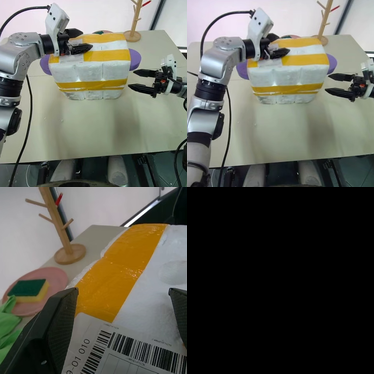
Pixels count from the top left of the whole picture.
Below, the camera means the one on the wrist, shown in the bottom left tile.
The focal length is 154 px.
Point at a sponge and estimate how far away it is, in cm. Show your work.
Position in the image: (28, 289)
Edge pixels: (7, 292), (47, 290)
Apparent size = √((47 − 7)² + (292 − 290)²) = 40 px
Actual size ≈ 11.6 cm
Depth = focal length × actual size ÷ apparent size = 154 × 11.6 ÷ 40 = 44.7 cm
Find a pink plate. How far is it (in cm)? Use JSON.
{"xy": [59, 278], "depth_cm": 47.3}
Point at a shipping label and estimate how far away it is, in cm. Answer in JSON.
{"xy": [133, 350], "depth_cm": 9.3}
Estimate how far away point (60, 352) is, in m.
0.071
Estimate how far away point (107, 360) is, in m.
0.092
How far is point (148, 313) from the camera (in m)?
0.106
